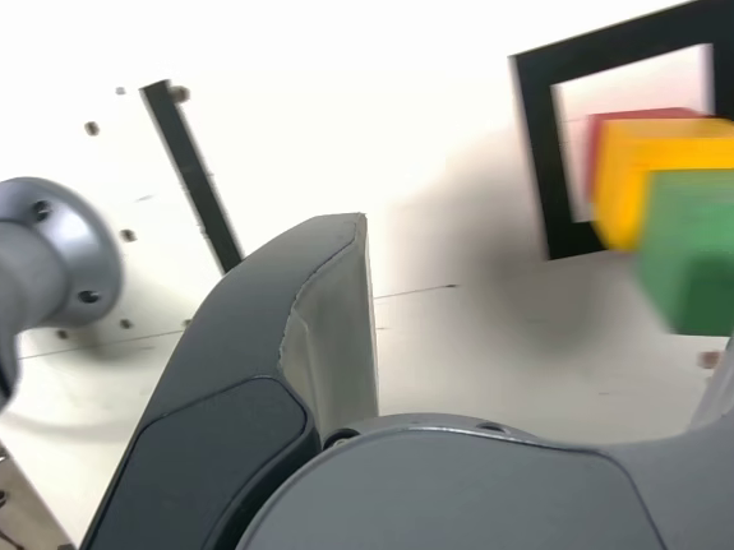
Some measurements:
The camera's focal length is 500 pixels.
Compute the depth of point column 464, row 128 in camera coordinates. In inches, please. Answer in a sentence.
The distance from the camera to point column 464, row 128 is 9.7 inches.

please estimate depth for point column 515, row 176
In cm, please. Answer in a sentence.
Point column 515, row 176 is at a depth of 25.3 centimetres.

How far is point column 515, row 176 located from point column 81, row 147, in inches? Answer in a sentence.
A straight line from point column 515, row 176 to point column 81, row 147 would be 9.9 inches long.

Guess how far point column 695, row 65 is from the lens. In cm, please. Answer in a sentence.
Point column 695, row 65 has a depth from the camera of 21.8 centimetres.

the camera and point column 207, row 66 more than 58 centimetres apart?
No

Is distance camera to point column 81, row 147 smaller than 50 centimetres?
Yes

